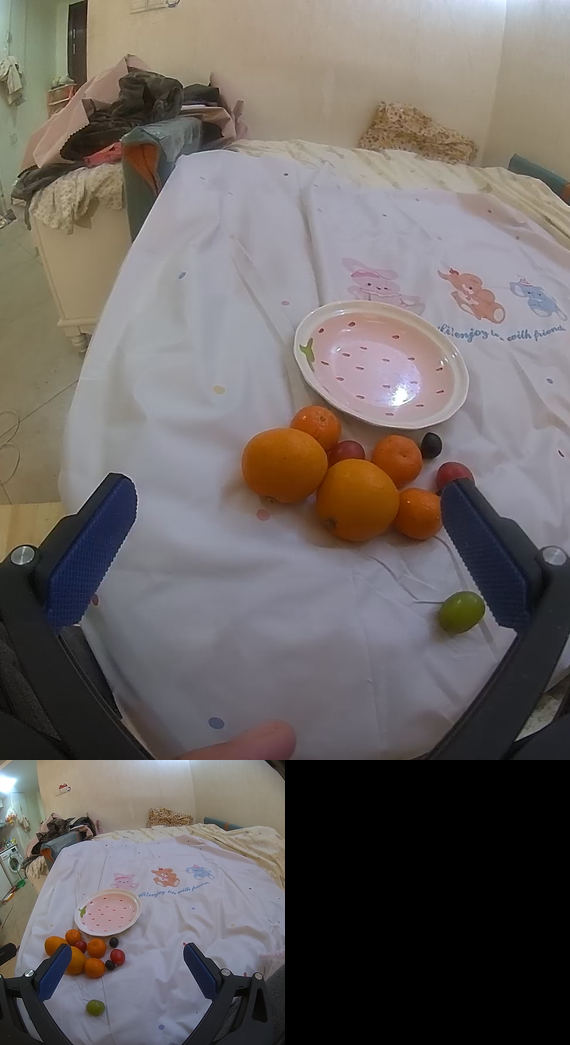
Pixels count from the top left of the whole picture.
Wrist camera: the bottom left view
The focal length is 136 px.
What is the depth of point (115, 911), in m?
0.414
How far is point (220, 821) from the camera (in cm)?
94.2
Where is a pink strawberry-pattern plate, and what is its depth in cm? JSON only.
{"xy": [109, 910], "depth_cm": 41.9}
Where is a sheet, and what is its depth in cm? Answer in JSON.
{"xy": [199, 924], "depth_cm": 31.3}
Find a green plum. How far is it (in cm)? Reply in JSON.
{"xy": [95, 1006], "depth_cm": 17.3}
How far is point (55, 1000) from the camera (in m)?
0.191
